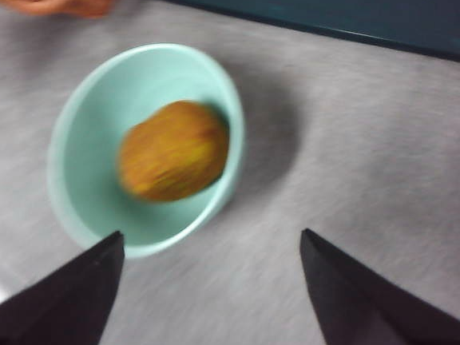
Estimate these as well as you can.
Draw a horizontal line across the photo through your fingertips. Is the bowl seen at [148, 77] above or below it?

above

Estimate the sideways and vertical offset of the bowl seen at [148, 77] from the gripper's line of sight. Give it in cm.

left by 4.2, up by 3.4

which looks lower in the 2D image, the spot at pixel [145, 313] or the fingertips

the spot at pixel [145, 313]

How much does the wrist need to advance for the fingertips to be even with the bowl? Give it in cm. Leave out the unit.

13.9

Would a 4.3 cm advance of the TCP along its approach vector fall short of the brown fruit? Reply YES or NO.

YES

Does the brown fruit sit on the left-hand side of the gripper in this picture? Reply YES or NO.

YES

